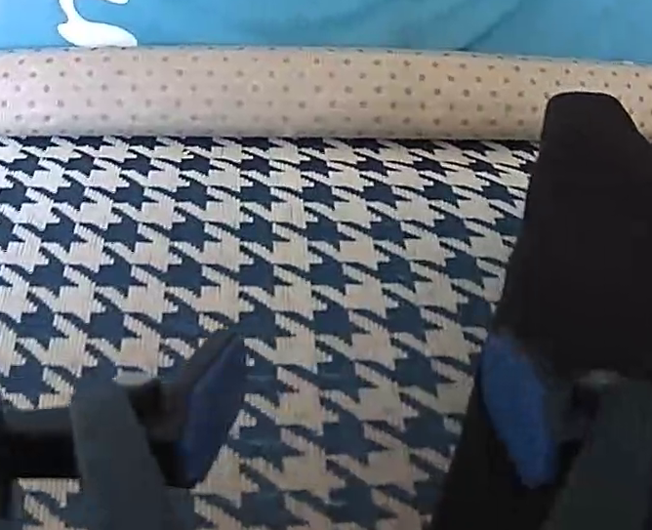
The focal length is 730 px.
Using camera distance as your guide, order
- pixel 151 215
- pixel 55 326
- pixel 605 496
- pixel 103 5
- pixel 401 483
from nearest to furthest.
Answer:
pixel 605 496 → pixel 401 483 → pixel 55 326 → pixel 151 215 → pixel 103 5

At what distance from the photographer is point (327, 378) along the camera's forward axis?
23.5 centimetres

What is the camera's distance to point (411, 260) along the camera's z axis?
0.897ft

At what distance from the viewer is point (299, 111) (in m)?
0.316

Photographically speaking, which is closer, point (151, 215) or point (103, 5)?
point (151, 215)

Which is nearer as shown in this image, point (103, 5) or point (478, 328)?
point (478, 328)

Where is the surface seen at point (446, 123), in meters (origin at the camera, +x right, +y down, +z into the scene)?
(0.055, -0.065, 0.327)

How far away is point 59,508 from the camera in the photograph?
188 mm

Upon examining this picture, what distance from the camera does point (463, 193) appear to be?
1.001 ft

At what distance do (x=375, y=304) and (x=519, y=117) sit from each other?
0.132 m

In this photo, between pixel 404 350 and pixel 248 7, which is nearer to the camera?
pixel 404 350

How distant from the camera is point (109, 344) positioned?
0.237m

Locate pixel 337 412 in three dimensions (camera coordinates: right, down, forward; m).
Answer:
(0.003, 0.047, 0.226)

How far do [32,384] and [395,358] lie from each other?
0.121 m

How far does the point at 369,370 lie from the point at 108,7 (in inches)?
8.11

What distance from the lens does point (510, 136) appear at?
33.5 centimetres

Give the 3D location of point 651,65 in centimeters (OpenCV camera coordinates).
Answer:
(17.5, -10.4, 35.2)

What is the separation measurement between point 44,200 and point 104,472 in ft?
0.744

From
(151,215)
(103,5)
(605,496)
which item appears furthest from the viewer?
(103,5)

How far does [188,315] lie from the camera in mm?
248

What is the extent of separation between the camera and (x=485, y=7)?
331 mm

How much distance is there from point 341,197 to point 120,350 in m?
0.113
